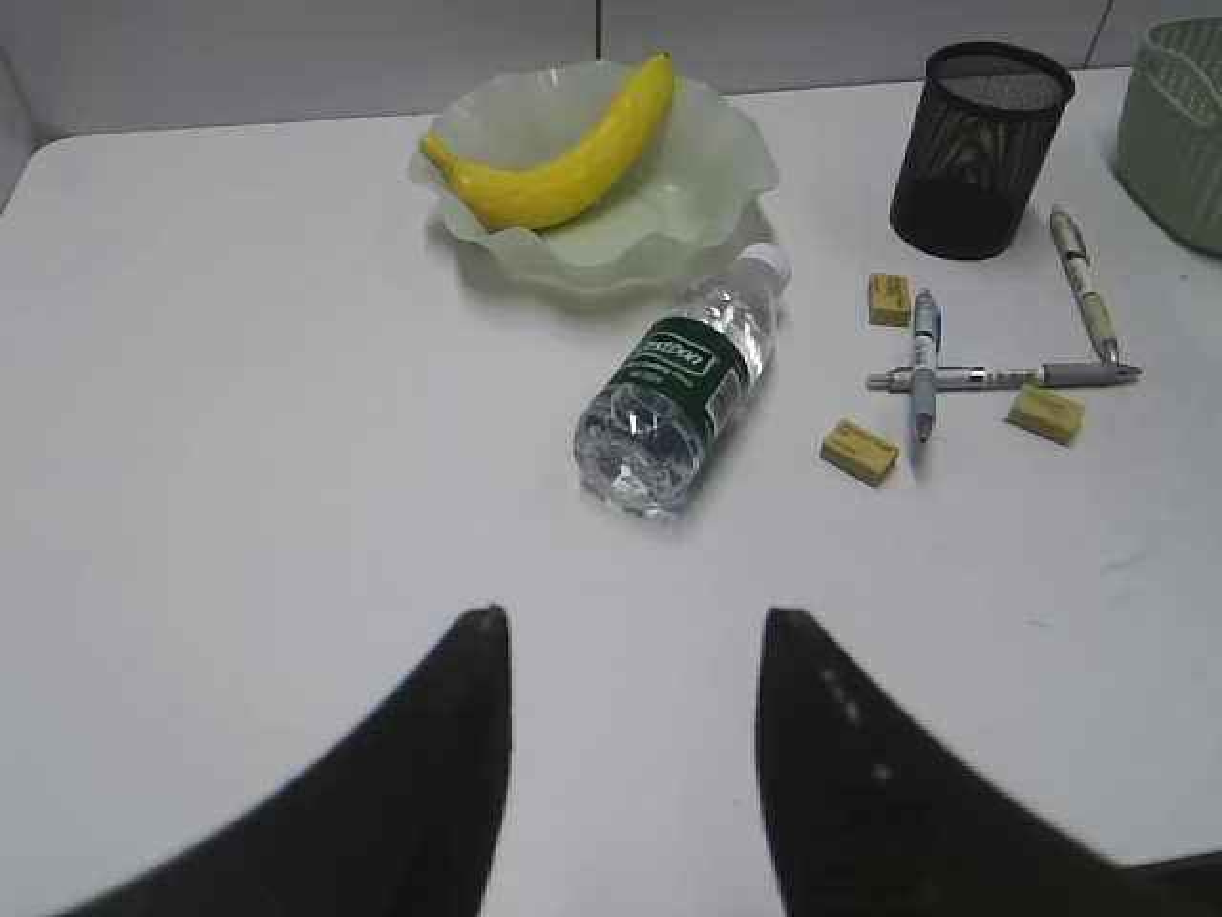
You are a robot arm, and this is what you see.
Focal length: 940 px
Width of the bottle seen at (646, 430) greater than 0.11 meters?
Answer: No
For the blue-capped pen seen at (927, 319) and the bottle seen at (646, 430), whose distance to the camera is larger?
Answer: The blue-capped pen
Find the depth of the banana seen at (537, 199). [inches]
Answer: 22.5 inches
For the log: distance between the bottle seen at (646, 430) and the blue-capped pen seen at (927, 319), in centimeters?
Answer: 19.8 centimeters
